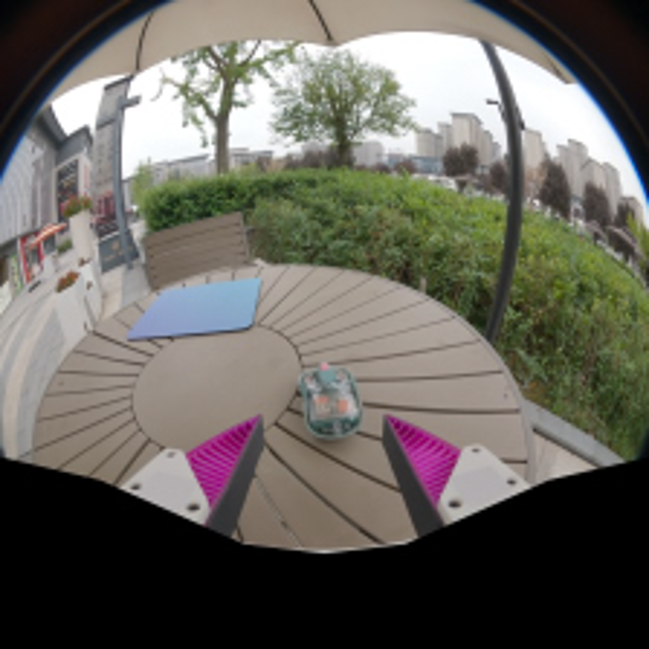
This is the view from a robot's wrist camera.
distance camera the dark parasol pole seen at (517, 204)
Measure in cm. A rough figure will do. Answer in a sentence.
By my estimate, the dark parasol pole seen at (517, 204) is 49 cm from the camera.

the round wooden slatted table seen at (407, 349) further than 16 cm from cam
Write 1 for yes and 0 for no.
1

Quick check: how far is the dark parasol pole seen at (517, 204) from the round wooden slatted table seen at (407, 349) in cm? A rough figure will do. Answer in a sentence.
The direct distance between the dark parasol pole seen at (517, 204) and the round wooden slatted table seen at (407, 349) works out to 58 cm.

Tell me the distance between the camera and the small grey-green mouse seen at (328, 401). Measure in cm. A rough figure will do. Answer in a sentence.
The range from the camera to the small grey-green mouse seen at (328, 401) is 23 cm.

If you stretched a string from the small grey-green mouse seen at (328, 401) straight to pixel (126, 276), how long would it be in cm? A rough figure will do. Answer in a sentence.
In the real scene, the small grey-green mouse seen at (328, 401) and pixel (126, 276) are separated by 437 cm, point to point.

Estimate the distance from the camera to pixel (323, 392). Measure in cm. A rough figure will do. Answer in a sentence.
The depth of pixel (323, 392) is 25 cm.

Under 200 cm from the camera, pixel (126, 276)? Write 1 for yes and 0 for no.
0

